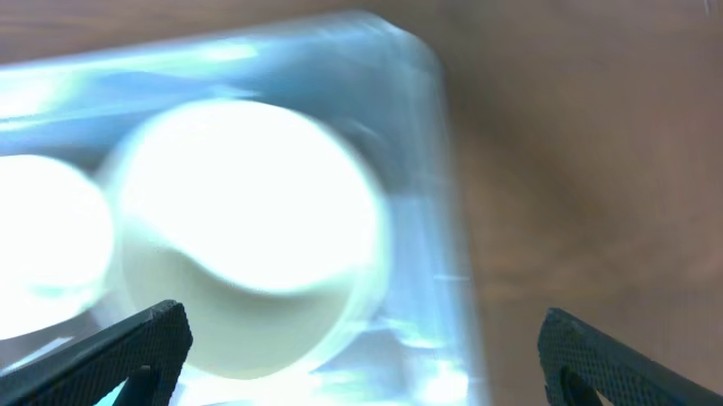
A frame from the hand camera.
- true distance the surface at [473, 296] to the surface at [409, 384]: 93 mm
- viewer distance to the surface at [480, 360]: 312 mm
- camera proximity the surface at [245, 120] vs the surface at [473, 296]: the surface at [245, 120]
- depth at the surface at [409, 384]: 309 mm
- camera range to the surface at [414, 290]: 316 mm
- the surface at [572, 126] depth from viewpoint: 330 mm
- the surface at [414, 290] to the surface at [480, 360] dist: 82 mm
